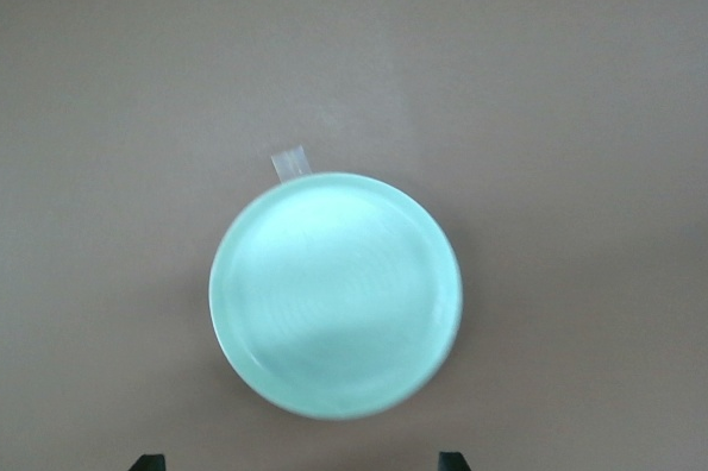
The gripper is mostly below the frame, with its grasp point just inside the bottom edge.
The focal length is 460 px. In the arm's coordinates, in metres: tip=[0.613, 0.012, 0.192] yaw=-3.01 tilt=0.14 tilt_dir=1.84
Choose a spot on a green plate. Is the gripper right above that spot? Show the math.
Green plate: pixel (336, 287)
Spot straight below the gripper: (312, 314)
Gap right in the picture ~ 0.018 m
Gap up in the picture ~ 0.021 m
Picture right, in the arm's axes = (cos(yaw), sin(yaw)) = (cos(-3.01), sin(-3.01)) = (-0.991, -0.131)
Picture up, in the arm's axes = (-sin(yaw), cos(yaw)) = (0.131, -0.991)
Move = gap right * picture right + gap up * picture up = 0.018 * (-0.991, -0.131) + 0.021 * (0.131, -0.991) = (-0.015, -0.023) m
Target = tip + move = (0.613, 0.012) + (-0.015, -0.023) = (0.598, -0.011) m
Distance to move = sqrt((-0.015)**2 + (-0.023)**2) = 0.027 m
Lined up (within 0.02 m)? 0.027 >= 0.02, so no
